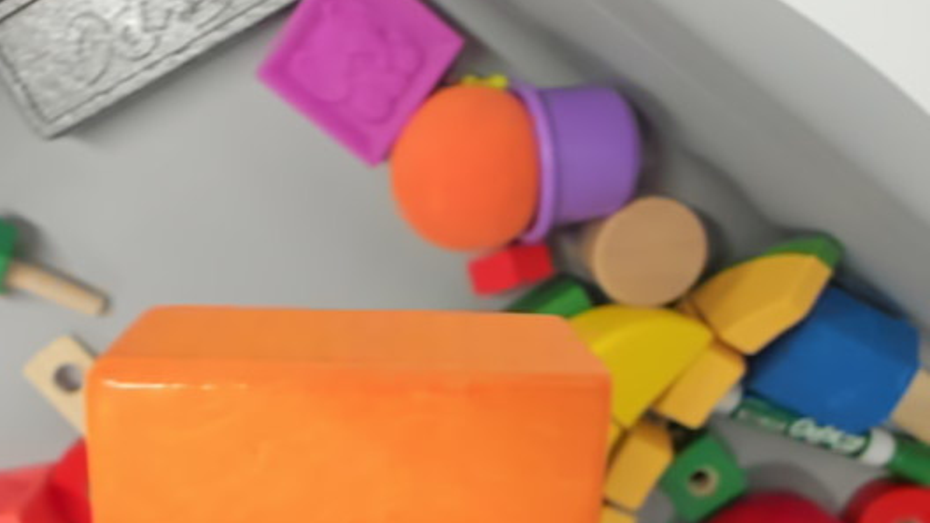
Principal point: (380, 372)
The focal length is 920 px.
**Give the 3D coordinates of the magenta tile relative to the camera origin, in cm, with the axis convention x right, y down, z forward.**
(0.2, -10.5, 32.2)

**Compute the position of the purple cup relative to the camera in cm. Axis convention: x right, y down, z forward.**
(7.9, -7.5, 31.0)

